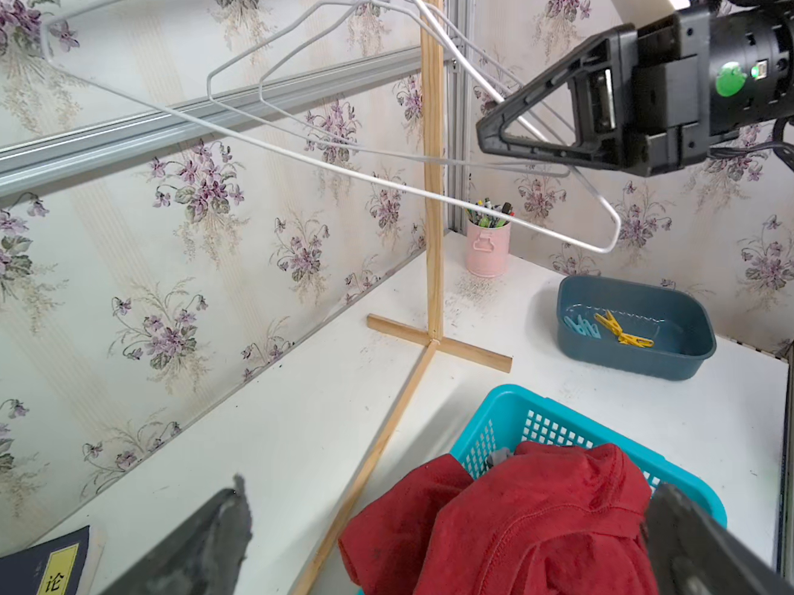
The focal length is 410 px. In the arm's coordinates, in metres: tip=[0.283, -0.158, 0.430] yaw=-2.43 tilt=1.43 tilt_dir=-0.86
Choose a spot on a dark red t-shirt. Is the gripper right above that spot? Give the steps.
Dark red t-shirt: at (534, 539)
Spot straight below the gripper: below the picture
Offset right in the picture: about 0.057 m
Offset up in the picture: about 0.086 m
Picture right, in the arm's axes = (cos(yaw), sin(yaw)) = (cos(-2.43), sin(-2.43)) = (-0.757, -0.653)
Picture up, in the arm's axes = (-sin(yaw), cos(yaw)) = (0.653, -0.757)
Move = offset right * picture right + offset up * picture up = 0.057 * (-0.757, -0.653) + 0.086 * (0.653, -0.757) = (0.013, -0.102) m
New position = tip + move = (0.283, -0.158) + (0.013, -0.102) = (0.296, -0.260) m
Length of the move = sqrt(0.013^2 + (-0.102)^2) = 0.103 m
Lined up (within 0.02 m)? 0.103 >= 0.02, so no
